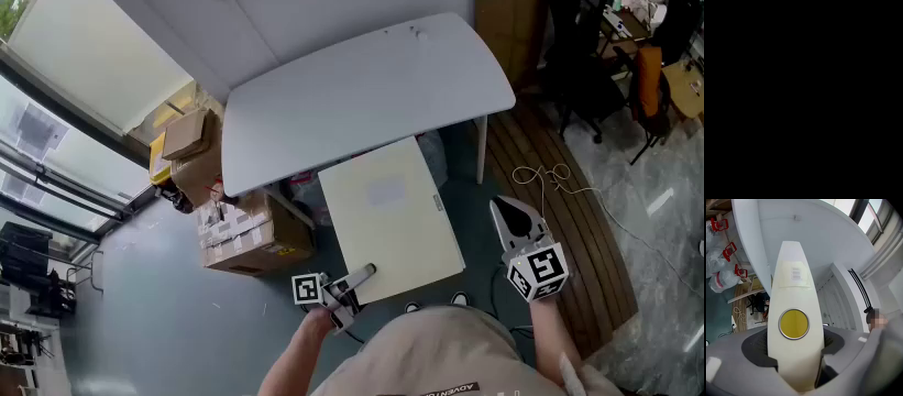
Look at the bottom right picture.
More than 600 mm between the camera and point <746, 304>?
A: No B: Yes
B
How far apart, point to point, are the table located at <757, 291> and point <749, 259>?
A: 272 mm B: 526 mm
B
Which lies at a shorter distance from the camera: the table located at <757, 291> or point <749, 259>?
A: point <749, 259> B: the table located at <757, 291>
A
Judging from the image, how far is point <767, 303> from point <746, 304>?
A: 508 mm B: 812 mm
B
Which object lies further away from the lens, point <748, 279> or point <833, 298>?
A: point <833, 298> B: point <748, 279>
A
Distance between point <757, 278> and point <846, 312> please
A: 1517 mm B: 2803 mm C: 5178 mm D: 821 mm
B
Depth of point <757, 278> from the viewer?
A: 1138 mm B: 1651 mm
A
